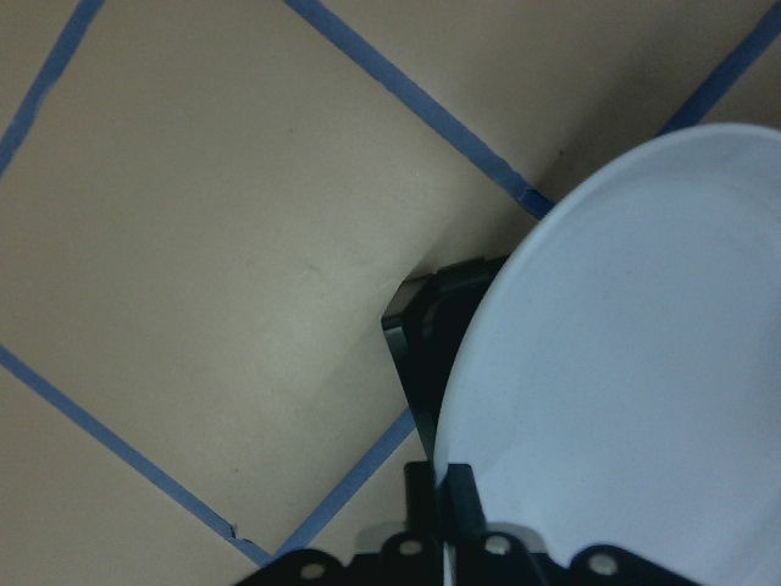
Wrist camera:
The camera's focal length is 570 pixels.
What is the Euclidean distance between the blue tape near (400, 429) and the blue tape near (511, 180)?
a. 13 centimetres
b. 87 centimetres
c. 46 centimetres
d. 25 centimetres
a
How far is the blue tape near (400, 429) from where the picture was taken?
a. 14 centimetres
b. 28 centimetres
b
